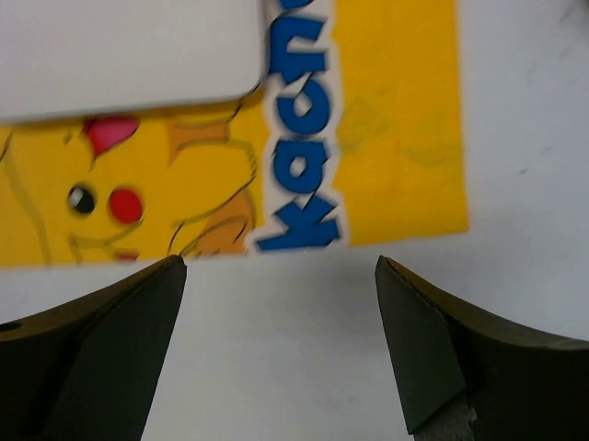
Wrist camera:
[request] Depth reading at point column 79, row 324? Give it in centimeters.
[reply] around 7.8cm
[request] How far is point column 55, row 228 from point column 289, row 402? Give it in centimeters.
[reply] around 27.1cm
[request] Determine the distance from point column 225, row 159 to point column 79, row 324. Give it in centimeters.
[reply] around 23.4cm
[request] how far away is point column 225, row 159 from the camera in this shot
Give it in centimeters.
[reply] around 29.9cm
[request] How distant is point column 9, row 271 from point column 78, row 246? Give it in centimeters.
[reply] around 8.4cm
